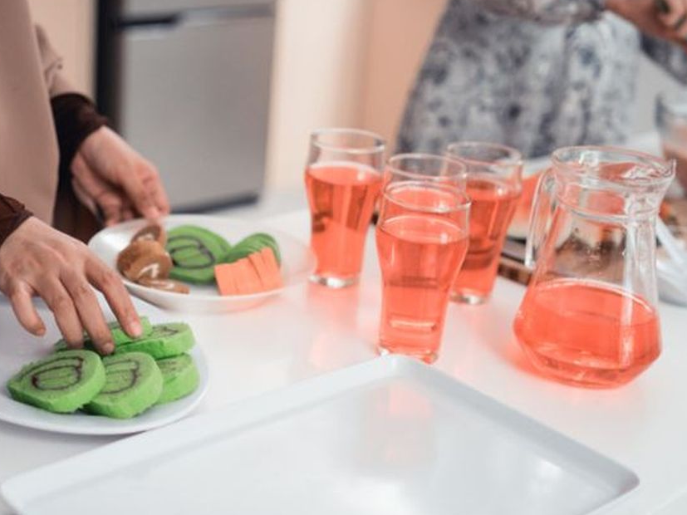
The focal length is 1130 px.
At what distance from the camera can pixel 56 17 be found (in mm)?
3088

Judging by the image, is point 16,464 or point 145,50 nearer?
point 16,464

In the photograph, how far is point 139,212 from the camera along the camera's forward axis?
127cm

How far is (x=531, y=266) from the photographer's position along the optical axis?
105 centimetres

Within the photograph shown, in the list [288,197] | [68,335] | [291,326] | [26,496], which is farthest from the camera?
[288,197]

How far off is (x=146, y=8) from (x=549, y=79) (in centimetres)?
148

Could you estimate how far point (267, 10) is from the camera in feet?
11.7

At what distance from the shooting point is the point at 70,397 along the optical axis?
81cm

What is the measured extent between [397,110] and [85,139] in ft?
8.98

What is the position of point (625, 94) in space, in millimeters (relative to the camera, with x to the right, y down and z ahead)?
(548, -317, 2215)

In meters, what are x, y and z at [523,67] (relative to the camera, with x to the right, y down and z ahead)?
(0.34, -0.36, 2.15)

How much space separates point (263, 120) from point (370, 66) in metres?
0.54

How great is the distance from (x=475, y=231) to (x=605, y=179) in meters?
0.19

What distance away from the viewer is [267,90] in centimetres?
367

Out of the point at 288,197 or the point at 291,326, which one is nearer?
the point at 291,326

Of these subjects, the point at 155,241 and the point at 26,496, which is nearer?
the point at 26,496

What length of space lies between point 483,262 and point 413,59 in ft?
9.20

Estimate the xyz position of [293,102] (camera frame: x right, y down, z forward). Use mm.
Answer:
(-172, -535, 3891)

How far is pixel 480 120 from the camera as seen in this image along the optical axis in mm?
2176

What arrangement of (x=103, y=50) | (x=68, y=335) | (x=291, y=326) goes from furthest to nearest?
(x=103, y=50) → (x=291, y=326) → (x=68, y=335)

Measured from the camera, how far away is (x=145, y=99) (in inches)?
130

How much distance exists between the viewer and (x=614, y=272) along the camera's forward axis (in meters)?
0.99

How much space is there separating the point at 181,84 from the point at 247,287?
2416 mm
